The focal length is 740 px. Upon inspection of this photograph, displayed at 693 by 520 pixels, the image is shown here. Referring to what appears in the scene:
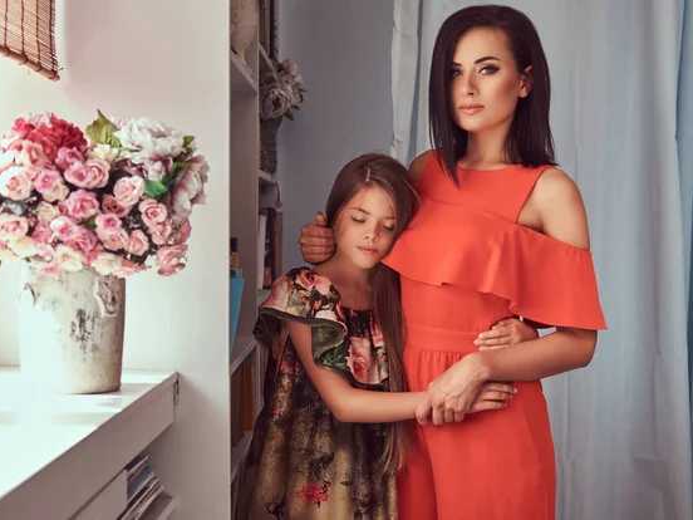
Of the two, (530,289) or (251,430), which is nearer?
(530,289)

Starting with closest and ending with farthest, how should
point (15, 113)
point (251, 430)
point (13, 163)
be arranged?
1. point (13, 163)
2. point (15, 113)
3. point (251, 430)

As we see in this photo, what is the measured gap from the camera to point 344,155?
252cm

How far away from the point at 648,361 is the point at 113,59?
74.1 inches

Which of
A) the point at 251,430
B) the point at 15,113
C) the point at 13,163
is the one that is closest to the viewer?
the point at 13,163

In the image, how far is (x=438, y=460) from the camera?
1425 millimetres

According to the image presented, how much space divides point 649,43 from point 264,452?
1781 millimetres

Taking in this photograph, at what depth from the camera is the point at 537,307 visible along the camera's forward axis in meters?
1.44

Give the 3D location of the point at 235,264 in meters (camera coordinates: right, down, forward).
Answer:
(-0.26, 0.01, 1.73)

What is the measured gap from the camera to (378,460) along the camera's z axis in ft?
4.86

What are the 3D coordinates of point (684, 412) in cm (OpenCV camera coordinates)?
(107, 48, 233)

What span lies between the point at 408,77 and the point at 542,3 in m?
0.50

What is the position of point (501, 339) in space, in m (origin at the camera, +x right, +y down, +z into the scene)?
(0.30, 0.15, 1.43)

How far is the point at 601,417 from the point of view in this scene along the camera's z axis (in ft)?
7.90

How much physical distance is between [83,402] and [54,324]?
5.3 inches

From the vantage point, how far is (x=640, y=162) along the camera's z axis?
236 cm

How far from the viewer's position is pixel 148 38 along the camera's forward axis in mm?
1340

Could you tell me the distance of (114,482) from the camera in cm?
110

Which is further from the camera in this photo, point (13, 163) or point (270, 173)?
point (270, 173)

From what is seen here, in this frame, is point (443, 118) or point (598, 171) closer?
point (443, 118)

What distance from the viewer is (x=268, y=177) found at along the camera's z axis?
2000 mm

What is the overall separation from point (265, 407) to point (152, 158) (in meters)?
0.63

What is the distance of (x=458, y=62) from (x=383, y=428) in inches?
29.8
